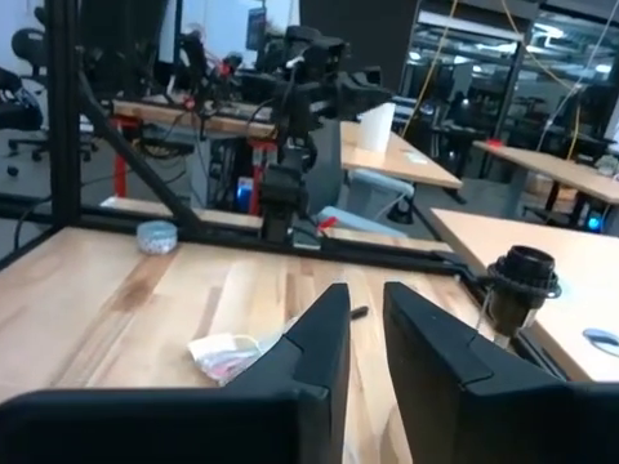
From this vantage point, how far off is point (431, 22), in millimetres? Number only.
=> 4651
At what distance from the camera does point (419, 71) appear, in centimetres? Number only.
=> 479.8
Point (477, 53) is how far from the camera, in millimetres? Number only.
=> 4736
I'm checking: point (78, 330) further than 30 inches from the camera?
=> No
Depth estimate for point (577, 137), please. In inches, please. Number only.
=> 141.9
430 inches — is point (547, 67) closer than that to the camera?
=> Yes
